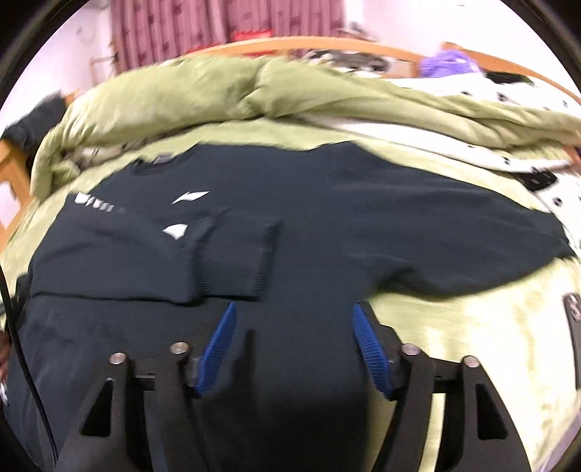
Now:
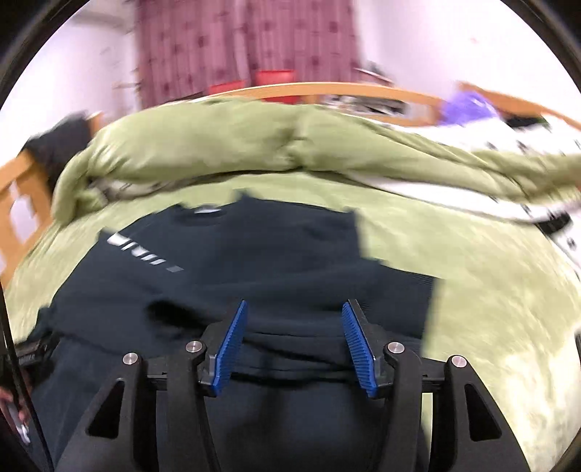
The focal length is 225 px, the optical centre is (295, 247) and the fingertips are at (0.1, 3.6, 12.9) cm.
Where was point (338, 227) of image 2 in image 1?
[295, 167]
